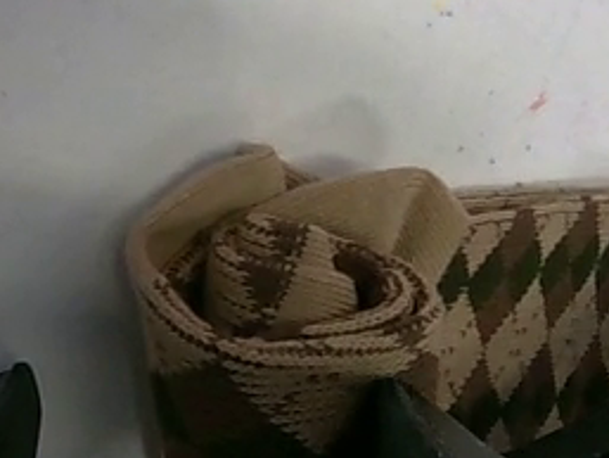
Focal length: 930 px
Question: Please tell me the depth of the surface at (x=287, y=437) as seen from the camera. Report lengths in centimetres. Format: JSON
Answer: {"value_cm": 14.1}

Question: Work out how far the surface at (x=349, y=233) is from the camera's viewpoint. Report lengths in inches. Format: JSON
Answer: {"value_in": 6.4}

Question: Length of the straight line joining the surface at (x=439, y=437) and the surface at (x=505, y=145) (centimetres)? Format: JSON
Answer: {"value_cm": 11.8}

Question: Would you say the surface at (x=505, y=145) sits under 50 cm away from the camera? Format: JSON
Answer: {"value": true}

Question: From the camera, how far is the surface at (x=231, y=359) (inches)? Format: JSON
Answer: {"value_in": 5.3}

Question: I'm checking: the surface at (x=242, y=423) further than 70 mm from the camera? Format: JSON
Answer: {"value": true}

